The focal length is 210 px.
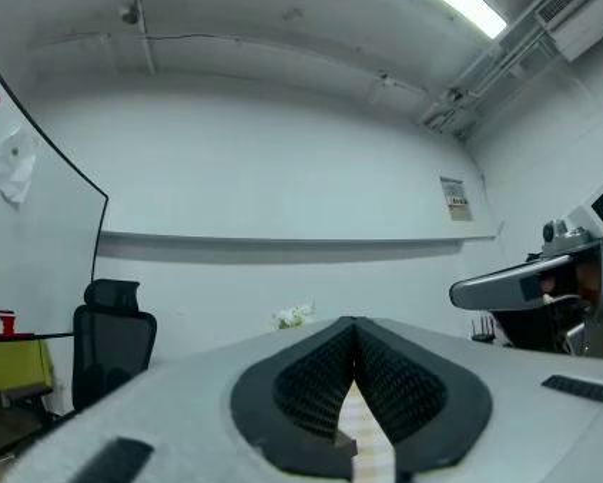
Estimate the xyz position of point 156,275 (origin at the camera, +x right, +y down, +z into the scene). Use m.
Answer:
(-1.027, 0.257, 1.451)

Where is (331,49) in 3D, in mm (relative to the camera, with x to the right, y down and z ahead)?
(201, -1839, 1579)

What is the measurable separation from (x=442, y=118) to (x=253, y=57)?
2354 mm

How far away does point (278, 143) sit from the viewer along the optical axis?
1.72 metres

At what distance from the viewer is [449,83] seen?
1.76 m

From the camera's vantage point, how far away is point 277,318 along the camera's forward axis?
0.83m

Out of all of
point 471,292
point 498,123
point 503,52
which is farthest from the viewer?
point 498,123

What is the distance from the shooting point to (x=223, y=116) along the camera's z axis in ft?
5.51

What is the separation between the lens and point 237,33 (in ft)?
4.80

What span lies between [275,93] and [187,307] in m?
2.00

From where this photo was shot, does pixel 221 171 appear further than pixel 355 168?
No

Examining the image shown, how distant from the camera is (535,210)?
1.50 meters

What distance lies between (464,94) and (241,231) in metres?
2.57

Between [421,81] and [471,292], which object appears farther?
[421,81]

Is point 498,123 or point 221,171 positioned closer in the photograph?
point 221,171

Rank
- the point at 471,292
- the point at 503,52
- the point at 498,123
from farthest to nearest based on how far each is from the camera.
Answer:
1. the point at 498,123
2. the point at 503,52
3. the point at 471,292

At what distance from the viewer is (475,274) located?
6.247 feet

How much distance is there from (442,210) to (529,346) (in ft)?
7.36

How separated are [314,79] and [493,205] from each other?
269.4cm

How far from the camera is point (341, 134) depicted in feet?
6.19

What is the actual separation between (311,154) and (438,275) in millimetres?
1710

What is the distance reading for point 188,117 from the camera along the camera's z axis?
5.309 feet

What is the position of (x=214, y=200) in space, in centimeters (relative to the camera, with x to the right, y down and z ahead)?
(-62.2, -28.0, 150.7)
